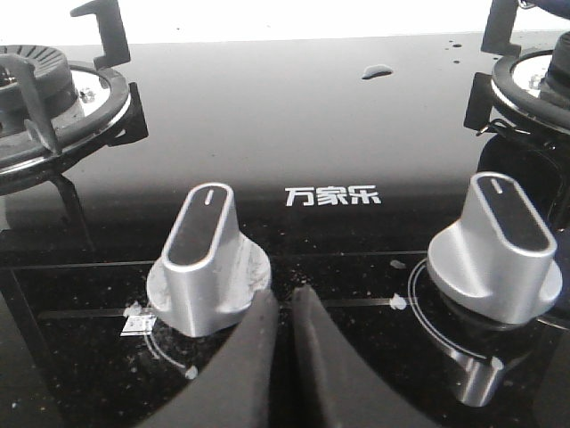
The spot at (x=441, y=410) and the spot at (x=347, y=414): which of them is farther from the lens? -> spot at (x=441, y=410)
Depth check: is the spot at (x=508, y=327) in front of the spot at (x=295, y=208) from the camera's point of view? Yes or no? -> Yes.
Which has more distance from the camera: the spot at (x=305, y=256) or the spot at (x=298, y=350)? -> spot at (x=305, y=256)
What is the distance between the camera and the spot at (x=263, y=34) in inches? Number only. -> 19.1
